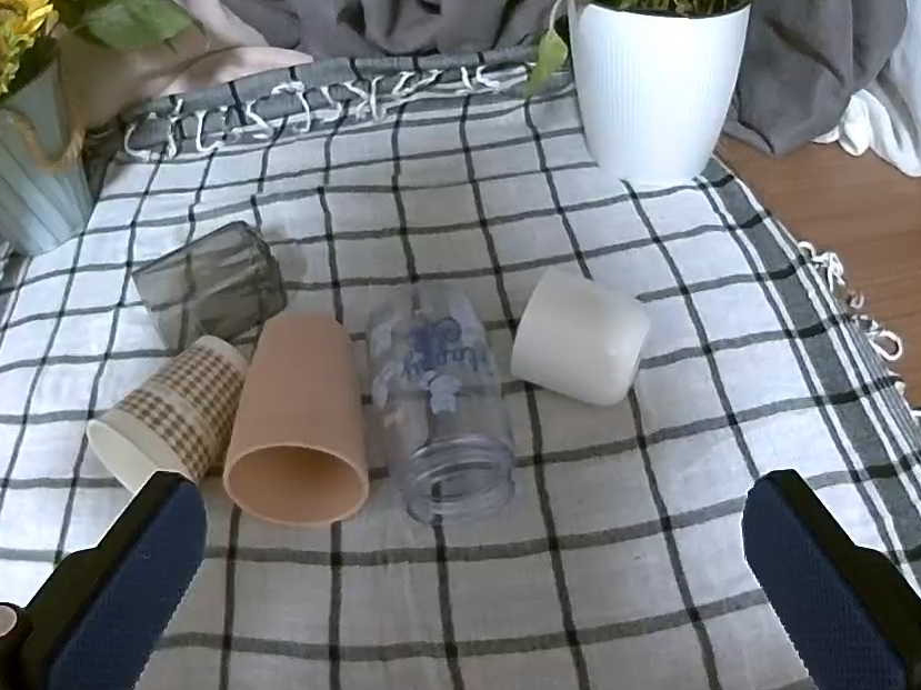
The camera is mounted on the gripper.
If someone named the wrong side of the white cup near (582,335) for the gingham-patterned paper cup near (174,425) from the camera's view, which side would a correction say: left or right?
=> Left.
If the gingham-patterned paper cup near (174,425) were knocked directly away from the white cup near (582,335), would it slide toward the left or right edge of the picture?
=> Left.
